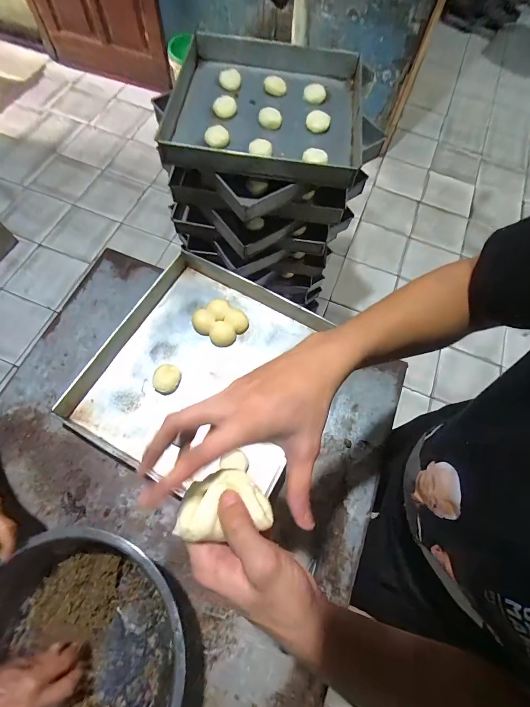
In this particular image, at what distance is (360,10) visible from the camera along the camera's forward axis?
1740 mm

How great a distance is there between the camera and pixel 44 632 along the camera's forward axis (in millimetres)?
564

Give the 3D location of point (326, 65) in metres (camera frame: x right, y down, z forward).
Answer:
(0.176, -0.831, 0.964)

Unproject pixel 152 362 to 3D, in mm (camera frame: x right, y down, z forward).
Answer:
(-262, 21, 777)

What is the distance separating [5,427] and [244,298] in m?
0.59

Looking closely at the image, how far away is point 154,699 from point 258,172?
40.42 inches

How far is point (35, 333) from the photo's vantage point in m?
1.71

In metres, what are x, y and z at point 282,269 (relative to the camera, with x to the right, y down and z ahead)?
(0.060, -0.288, 1.149)

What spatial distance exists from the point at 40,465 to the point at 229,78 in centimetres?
107.5

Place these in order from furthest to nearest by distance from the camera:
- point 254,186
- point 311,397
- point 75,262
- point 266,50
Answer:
point 75,262, point 266,50, point 254,186, point 311,397

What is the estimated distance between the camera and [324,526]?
2.137ft

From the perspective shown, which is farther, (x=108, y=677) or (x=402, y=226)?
(x=402, y=226)

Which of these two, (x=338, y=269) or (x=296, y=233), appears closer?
(x=296, y=233)

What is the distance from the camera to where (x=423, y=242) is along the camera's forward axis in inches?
81.47

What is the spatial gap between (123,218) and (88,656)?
1.95 meters

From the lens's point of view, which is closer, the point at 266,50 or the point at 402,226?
the point at 266,50

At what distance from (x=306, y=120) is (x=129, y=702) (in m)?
1.28

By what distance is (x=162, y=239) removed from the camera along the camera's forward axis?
198.3 cm

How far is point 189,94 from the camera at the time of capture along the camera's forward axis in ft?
3.25

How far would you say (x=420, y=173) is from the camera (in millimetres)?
2351

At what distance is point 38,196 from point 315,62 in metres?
1.93

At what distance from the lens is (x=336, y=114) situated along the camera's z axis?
3.354 ft

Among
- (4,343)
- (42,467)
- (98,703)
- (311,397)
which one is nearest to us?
(311,397)
